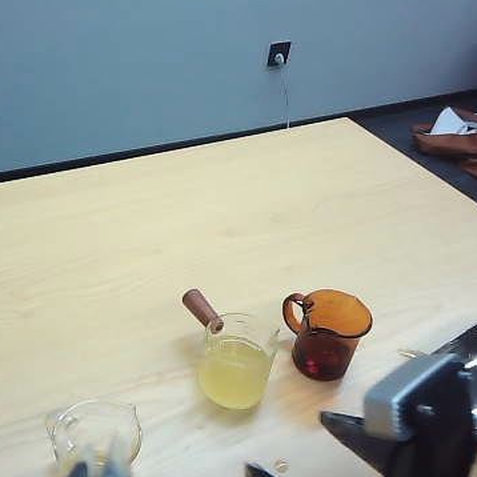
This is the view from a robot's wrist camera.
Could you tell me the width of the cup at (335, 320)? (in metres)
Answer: 0.063
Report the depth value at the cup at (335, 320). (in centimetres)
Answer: 53.9
